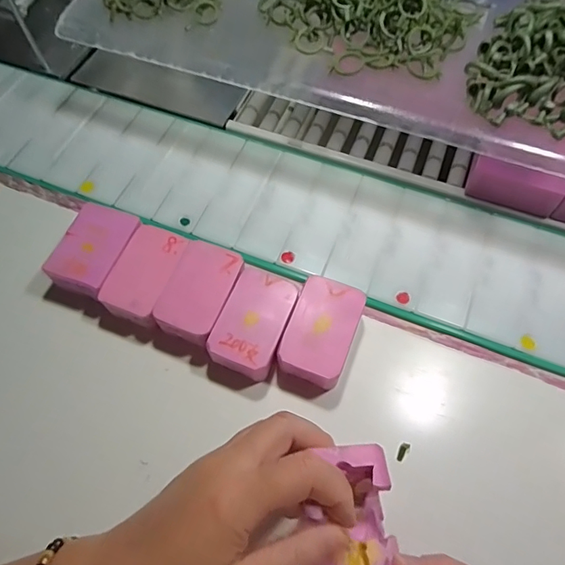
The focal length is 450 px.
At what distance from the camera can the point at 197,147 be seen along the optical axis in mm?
422

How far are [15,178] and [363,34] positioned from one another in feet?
1.06

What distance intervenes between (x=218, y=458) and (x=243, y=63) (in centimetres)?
27.8

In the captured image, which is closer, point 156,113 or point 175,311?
point 175,311

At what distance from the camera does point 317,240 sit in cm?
37.4

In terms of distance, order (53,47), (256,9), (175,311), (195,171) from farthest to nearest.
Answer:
(53,47)
(195,171)
(256,9)
(175,311)

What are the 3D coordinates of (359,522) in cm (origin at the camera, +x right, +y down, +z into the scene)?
(4.4, 13.7, 26.0)

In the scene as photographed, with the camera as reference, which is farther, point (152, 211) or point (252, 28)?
point (152, 211)

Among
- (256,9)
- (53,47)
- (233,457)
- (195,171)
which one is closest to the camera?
(233,457)

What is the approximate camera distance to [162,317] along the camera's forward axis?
1.055 ft

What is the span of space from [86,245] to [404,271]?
248 millimetres

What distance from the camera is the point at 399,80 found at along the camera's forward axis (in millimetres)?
325

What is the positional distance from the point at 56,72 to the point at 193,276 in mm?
306

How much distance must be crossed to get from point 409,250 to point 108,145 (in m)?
0.29

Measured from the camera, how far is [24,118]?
43.4 cm

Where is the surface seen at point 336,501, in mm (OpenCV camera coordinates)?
(26, 106, 221)

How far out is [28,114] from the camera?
1.438 ft

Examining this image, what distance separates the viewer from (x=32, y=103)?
1.462 feet

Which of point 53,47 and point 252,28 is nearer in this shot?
point 252,28

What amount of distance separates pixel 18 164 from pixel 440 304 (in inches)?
15.24

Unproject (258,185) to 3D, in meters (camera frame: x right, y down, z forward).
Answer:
(-0.021, -0.085, 0.397)

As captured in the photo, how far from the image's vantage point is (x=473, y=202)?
0.39m

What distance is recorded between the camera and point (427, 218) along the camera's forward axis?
1.254 ft
